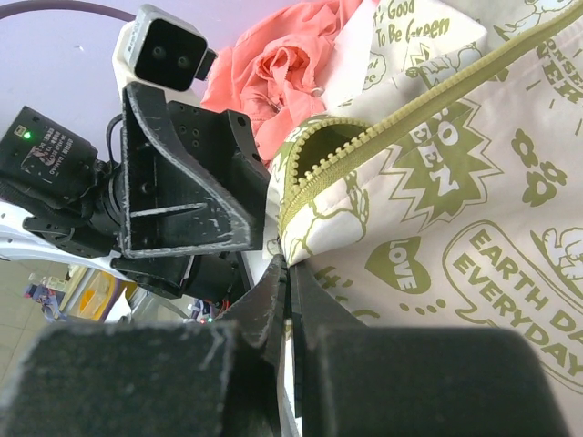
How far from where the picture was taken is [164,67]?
23.8cm

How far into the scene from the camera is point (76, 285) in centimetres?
176.5

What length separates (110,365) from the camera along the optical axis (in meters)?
0.032

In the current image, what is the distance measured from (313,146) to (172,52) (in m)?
0.147

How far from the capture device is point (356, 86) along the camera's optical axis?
46.6 centimetres

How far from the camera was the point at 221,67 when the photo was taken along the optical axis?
59.4 centimetres

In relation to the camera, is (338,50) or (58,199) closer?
(58,199)

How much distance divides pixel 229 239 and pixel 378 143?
0.080m

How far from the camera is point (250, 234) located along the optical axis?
0.523 ft

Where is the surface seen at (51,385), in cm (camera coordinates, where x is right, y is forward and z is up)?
(-2.1, 3.1, -1.4)

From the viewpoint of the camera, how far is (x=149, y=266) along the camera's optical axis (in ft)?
1.329

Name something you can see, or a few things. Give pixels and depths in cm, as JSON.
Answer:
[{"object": "olive zipper teeth", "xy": [383, 137], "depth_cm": 13.4}]

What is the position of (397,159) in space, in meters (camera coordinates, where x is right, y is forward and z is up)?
(0.039, 0.133, 0.023)

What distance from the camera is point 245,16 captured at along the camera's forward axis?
603mm

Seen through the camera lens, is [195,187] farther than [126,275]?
No

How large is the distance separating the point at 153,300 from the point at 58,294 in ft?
4.451

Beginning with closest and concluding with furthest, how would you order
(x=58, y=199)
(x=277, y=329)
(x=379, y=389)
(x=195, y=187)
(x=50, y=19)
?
(x=379, y=389), (x=277, y=329), (x=195, y=187), (x=58, y=199), (x=50, y=19)

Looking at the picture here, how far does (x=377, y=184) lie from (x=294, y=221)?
3.3 cm
